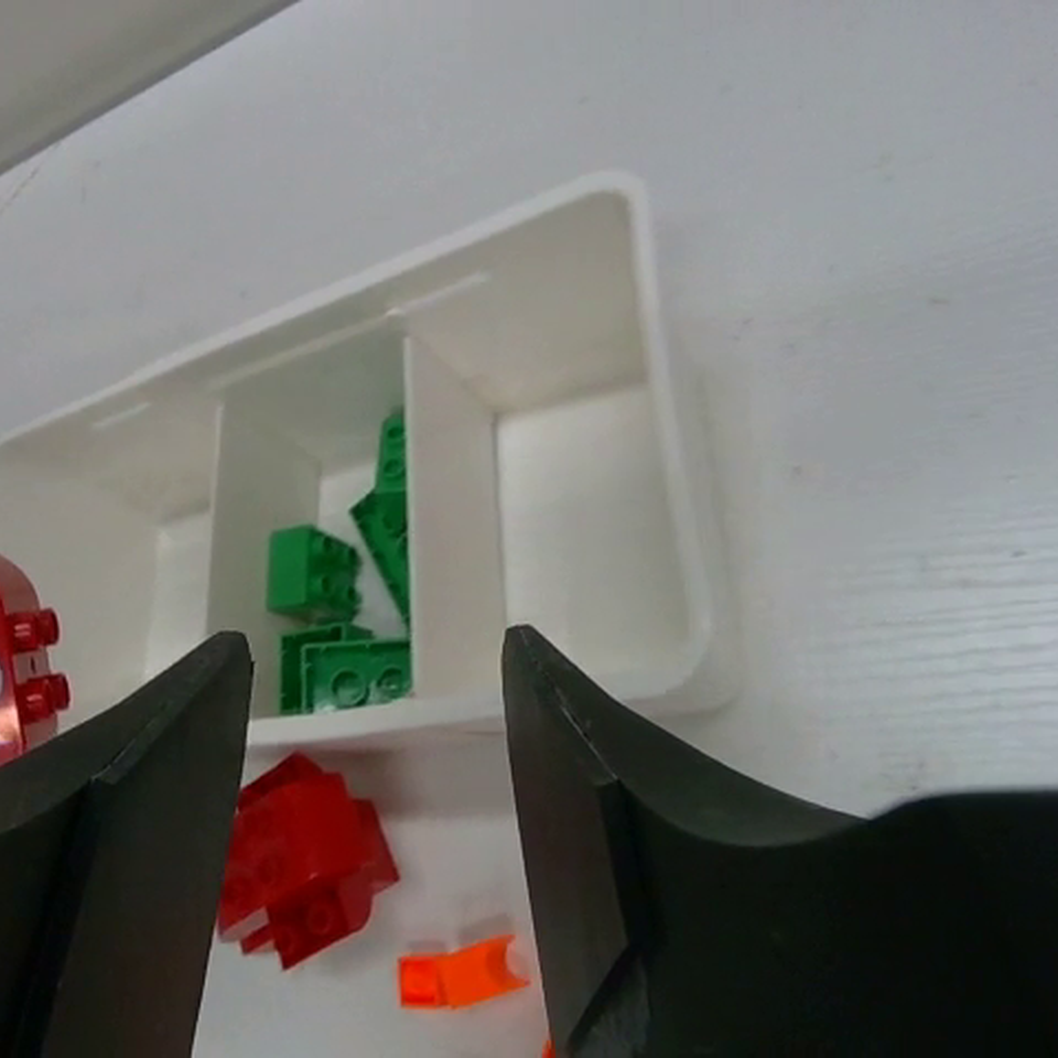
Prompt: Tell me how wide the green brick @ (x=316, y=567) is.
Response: ~3.4 centimeters.

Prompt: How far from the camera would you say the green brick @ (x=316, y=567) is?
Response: ~33.0 centimeters.

